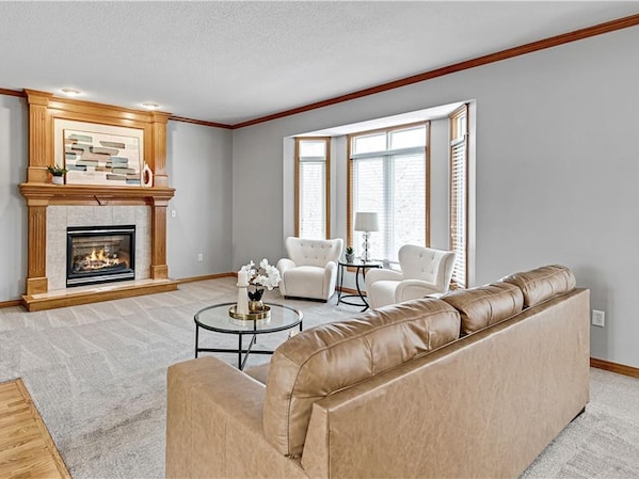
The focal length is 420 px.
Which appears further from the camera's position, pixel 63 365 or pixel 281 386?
pixel 63 365

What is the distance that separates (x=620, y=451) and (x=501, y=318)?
3.83 ft

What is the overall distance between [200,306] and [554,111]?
14.3 ft

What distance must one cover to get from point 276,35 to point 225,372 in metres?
2.95

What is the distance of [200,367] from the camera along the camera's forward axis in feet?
5.32

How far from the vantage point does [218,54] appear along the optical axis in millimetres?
3984

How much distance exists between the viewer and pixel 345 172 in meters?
6.37

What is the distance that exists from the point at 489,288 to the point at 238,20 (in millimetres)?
2722

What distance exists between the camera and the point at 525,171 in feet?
12.5

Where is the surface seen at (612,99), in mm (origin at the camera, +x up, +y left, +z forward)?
(1091, -2290, 3286)

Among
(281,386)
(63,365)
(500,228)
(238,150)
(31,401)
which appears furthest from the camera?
(238,150)

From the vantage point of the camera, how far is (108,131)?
6090mm

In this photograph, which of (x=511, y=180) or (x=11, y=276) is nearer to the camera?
(x=511, y=180)

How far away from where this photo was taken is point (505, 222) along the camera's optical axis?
3.95 meters

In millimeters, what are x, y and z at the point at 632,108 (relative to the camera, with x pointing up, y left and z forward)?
(999, -2380, 3206)

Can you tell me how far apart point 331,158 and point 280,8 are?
137 inches

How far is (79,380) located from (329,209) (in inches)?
165

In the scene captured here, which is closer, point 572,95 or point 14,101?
point 572,95

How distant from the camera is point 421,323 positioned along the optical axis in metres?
1.44

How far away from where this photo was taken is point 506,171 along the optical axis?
393 centimetres

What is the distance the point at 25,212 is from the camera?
5.43 m

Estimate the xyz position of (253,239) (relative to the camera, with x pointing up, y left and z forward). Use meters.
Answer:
(0.00, 1.13, 7.20)

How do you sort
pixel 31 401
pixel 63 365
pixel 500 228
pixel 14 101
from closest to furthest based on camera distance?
pixel 31 401, pixel 63 365, pixel 500 228, pixel 14 101
